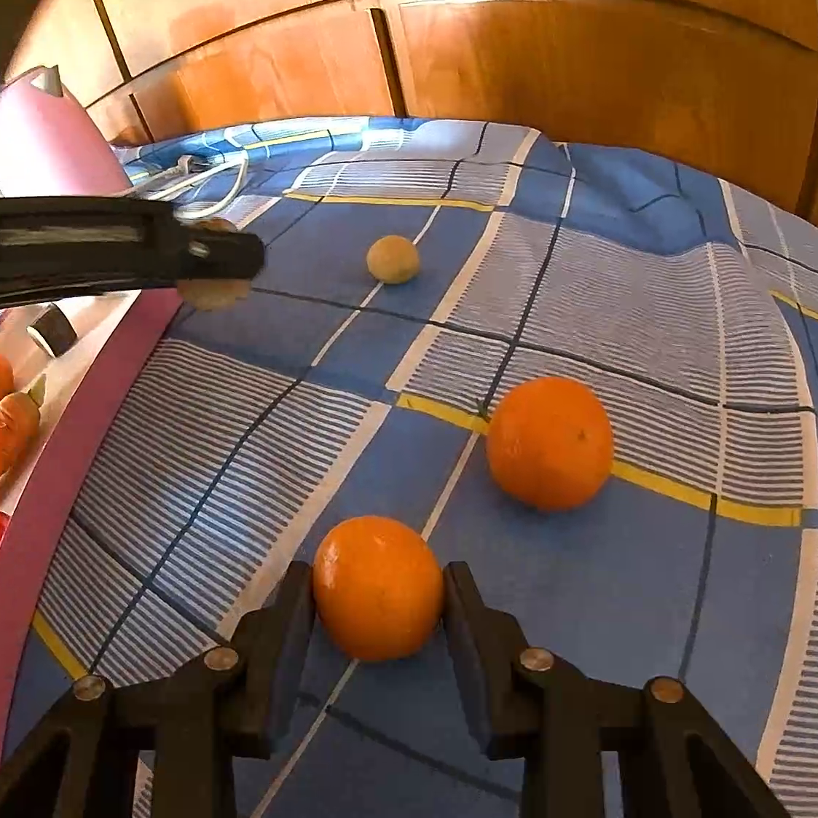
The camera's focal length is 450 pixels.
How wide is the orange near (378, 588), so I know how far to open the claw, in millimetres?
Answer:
33 mm
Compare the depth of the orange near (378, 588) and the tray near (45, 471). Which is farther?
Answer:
The tray
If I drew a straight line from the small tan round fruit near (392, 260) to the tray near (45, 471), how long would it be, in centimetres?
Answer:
19.0 cm
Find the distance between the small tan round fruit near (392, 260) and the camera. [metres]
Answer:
0.206 m
